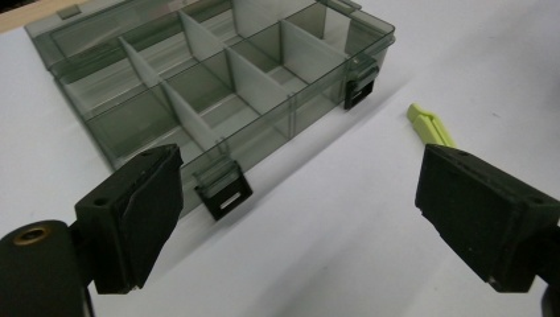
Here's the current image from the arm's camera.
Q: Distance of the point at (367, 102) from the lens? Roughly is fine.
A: The estimated depth of the point at (367, 102) from the camera is 22 cm.
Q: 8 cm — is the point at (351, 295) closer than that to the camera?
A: no
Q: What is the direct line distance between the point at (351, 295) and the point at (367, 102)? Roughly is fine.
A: The distance of the point at (351, 295) from the point at (367, 102) is about 14 cm.
